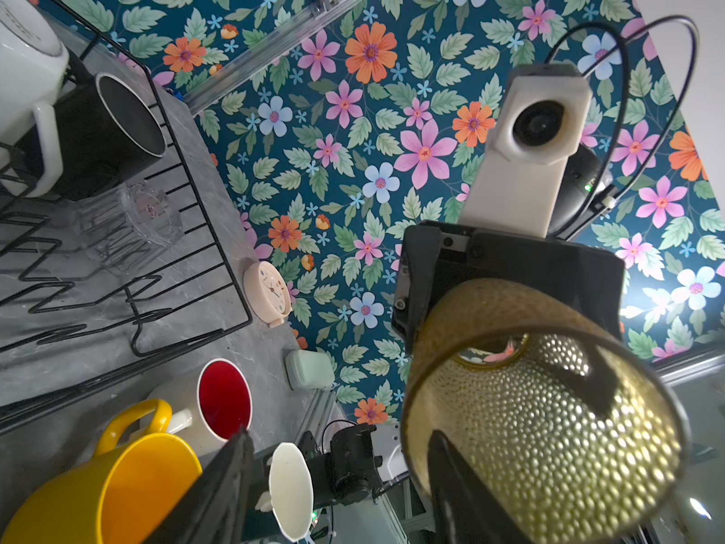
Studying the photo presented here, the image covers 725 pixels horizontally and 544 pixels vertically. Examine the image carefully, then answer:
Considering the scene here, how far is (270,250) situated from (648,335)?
0.912m

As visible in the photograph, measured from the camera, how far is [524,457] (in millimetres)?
124

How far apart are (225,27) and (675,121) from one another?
0.947 m

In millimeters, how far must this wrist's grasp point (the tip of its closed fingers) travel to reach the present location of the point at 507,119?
157

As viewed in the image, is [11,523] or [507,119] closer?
[507,119]

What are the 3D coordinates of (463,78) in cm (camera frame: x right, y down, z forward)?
(22.2, -40.6, 70.3)

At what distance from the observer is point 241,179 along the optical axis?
766mm

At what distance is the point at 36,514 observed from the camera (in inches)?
6.85

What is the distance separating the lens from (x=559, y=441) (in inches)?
4.80

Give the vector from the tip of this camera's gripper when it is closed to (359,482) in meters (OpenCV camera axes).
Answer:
(0.001, 0.236, 0.347)

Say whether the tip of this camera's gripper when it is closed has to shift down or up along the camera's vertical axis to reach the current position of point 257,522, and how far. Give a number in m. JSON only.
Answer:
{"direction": "down", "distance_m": 0.163}

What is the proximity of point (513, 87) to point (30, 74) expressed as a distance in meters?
0.302

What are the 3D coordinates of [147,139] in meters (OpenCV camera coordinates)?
(-0.219, -0.126, 0.294)

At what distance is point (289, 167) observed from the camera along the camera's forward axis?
75.6cm

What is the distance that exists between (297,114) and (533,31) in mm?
542

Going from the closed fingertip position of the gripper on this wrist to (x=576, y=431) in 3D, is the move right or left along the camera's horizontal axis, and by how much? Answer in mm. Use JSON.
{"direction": "right", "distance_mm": 88}

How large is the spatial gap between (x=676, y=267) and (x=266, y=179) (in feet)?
3.132

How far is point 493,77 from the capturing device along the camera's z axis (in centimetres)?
69.9

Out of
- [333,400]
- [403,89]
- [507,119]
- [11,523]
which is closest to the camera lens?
[507,119]

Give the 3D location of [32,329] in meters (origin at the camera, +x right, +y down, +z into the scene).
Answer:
(-0.284, 0.046, 0.239)

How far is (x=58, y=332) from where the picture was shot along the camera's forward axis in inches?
9.96

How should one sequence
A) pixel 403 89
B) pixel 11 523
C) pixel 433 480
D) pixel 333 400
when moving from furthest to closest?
pixel 333 400, pixel 403 89, pixel 11 523, pixel 433 480

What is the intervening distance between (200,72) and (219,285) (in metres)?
0.491

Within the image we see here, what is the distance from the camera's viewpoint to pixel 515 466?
4.82 inches

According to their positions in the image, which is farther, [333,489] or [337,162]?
[337,162]

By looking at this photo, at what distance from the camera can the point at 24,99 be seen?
0.648 feet

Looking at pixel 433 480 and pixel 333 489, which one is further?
pixel 333 489
